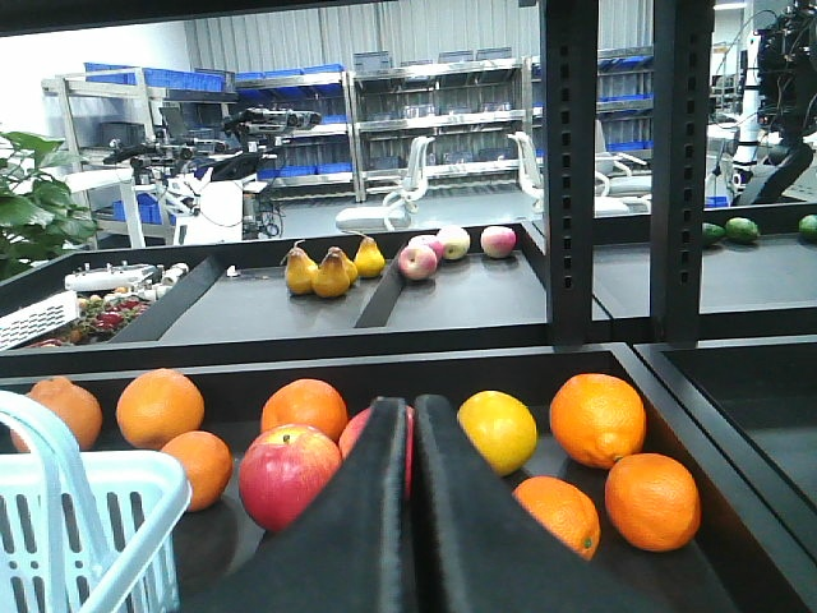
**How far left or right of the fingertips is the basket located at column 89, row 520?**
153 millimeters left.

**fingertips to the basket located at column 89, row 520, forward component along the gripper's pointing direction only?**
About 152 millimeters.

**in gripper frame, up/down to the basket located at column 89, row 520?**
148 millimeters down.

